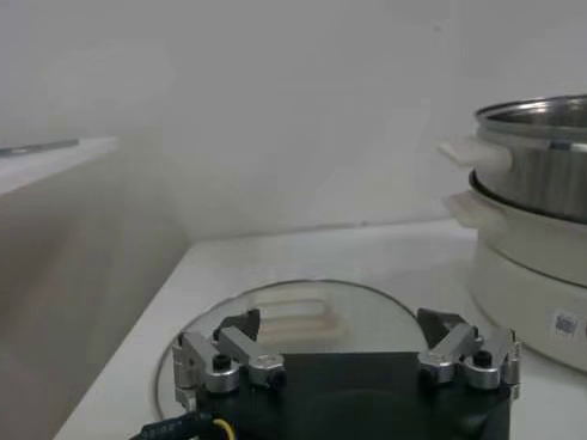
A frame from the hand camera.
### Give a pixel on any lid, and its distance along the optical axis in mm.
293,324, 393 millimetres

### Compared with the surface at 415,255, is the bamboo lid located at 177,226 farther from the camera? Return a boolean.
This photo doesn't show any bamboo lid.

